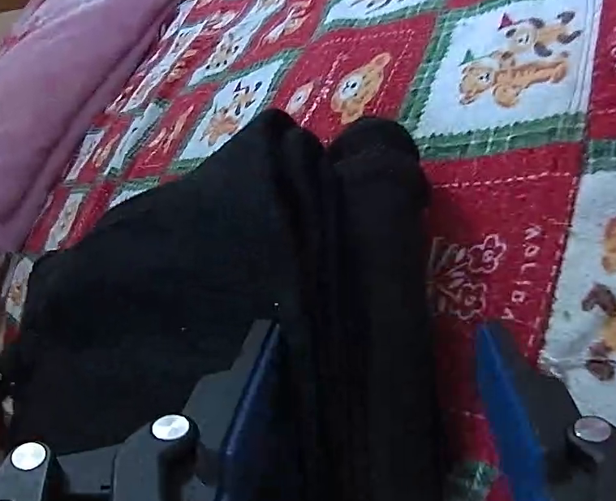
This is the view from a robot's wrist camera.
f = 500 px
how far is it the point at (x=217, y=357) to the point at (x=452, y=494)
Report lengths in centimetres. Close to 7.6 cm.
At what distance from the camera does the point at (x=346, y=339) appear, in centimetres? It's roughly 12.4 cm from the lens.
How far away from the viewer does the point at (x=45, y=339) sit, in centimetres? The camera is 23.1 cm from the point at (x=45, y=339).
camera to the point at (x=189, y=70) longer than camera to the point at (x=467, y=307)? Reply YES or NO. YES
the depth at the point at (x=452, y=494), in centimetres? It's about 11.1 cm away.
